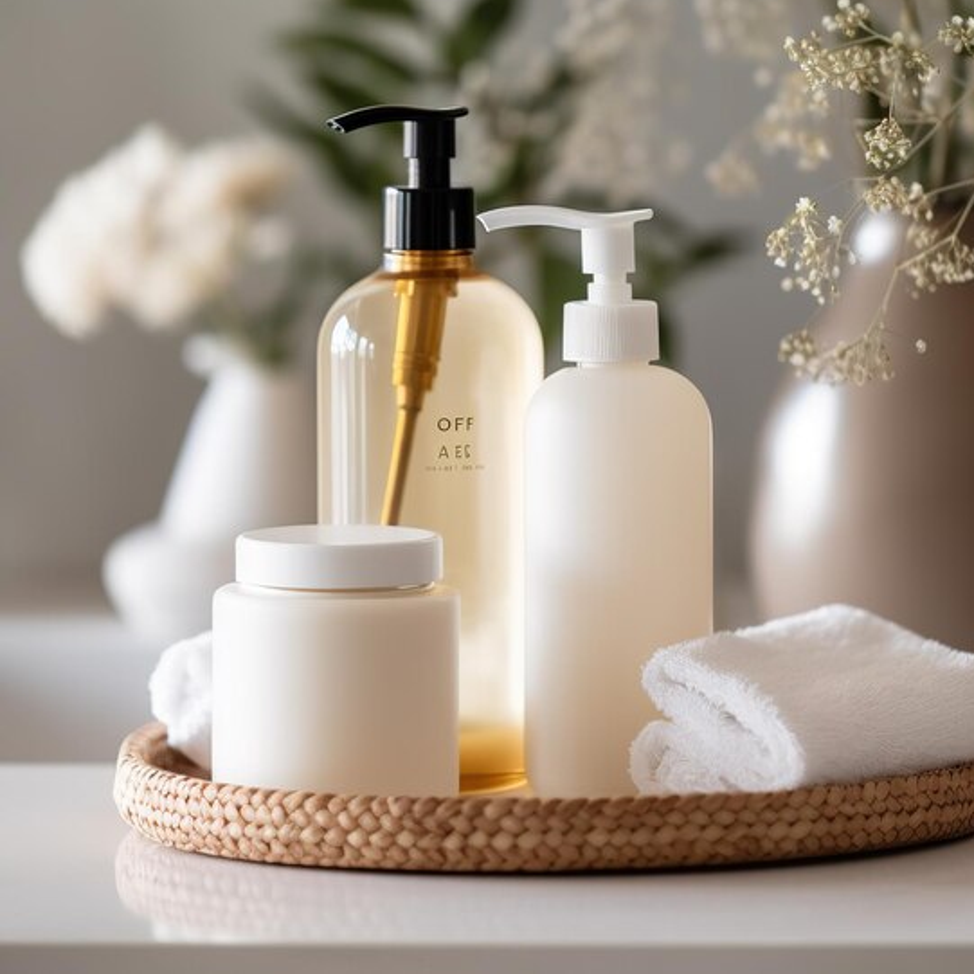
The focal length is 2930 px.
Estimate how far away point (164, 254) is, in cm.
161.5
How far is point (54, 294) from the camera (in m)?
1.592
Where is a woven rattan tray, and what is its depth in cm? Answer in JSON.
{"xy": [539, 825], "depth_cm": 90.3}
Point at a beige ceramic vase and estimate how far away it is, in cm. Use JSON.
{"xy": [953, 481], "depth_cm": 112.3}
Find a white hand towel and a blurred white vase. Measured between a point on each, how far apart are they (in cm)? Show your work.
White hand towel: pixel (814, 706), depth ~ 93.7 cm
Blurred white vase: pixel (218, 492), depth ~ 155.2 cm
Gap across the image ~ 26.8 cm
Depth gap = 155.2 - 93.7 = 61.5 cm
Distance = sqrt(gap across the image**2 + depth gap**2) = sqrt(26.8**2 + 61.5**2) = 67.1 cm
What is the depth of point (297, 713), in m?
0.923
